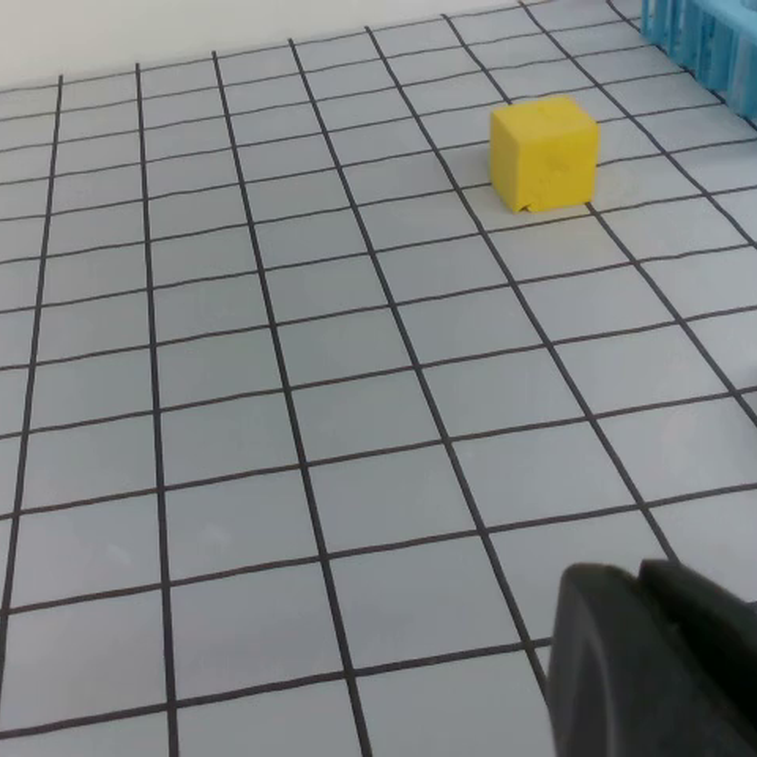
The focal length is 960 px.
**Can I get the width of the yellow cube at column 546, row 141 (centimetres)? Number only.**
4.8

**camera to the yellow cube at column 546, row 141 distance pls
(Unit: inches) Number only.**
16.8

